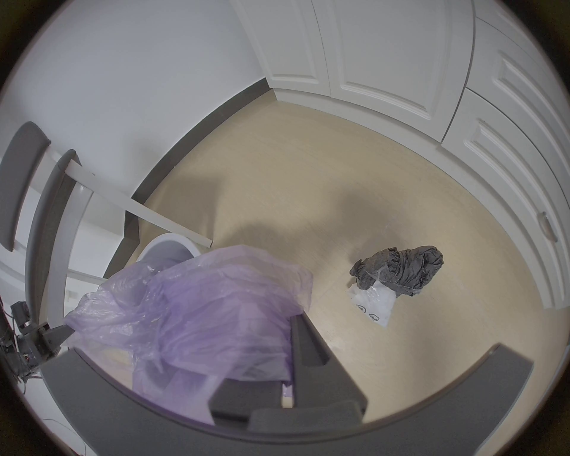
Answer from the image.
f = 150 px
Question: What distance is the point at [166, 212] from the camera at in m? Just the number.
Answer: 0.614

Question: What distance is the point at [284, 123] from the camera at in m? Just the number.
Answer: 0.593

Question: What distance is the point at [277, 172] from the camera at in m? Just the number.
Answer: 0.492

